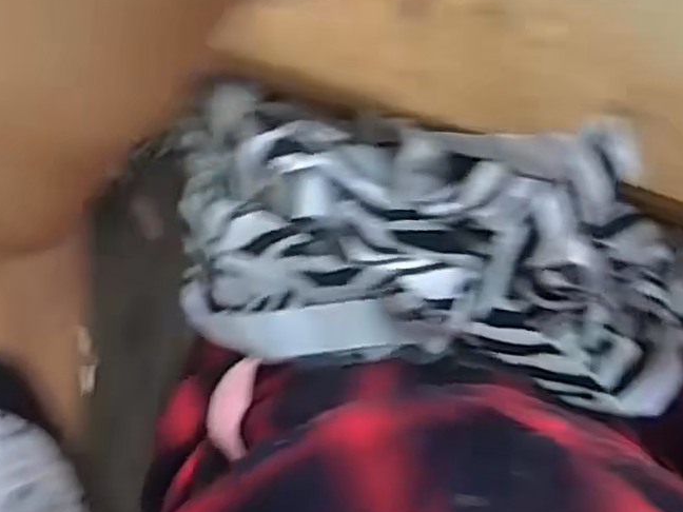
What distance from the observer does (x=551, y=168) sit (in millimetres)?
389

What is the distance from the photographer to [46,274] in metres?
0.196

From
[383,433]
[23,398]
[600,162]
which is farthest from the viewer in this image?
[600,162]

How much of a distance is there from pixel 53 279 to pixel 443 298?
24.2 centimetres

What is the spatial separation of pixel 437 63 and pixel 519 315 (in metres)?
0.148

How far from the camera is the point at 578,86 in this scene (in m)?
0.408

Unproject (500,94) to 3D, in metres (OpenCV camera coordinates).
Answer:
(0.088, -0.090, 0.417)

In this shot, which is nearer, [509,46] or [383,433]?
[383,433]

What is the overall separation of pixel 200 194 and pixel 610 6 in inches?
10.64

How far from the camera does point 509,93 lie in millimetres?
416

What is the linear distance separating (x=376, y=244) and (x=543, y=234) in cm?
9.8

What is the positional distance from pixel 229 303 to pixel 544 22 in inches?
9.76

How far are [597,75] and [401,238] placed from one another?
140 mm

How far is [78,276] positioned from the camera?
0.714 feet

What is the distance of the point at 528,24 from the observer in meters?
0.411

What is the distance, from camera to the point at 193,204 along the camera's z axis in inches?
19.69

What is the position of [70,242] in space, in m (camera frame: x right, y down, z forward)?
(-0.074, -0.003, 0.209)

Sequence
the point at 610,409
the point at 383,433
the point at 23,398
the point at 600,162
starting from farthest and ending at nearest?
the point at 610,409
the point at 600,162
the point at 383,433
the point at 23,398

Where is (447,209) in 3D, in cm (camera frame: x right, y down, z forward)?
(5.8, -2.6, 41.2)

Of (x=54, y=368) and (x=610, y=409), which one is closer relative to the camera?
(x=54, y=368)

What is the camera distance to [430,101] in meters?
0.422

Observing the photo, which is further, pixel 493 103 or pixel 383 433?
pixel 493 103

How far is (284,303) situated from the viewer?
463 millimetres
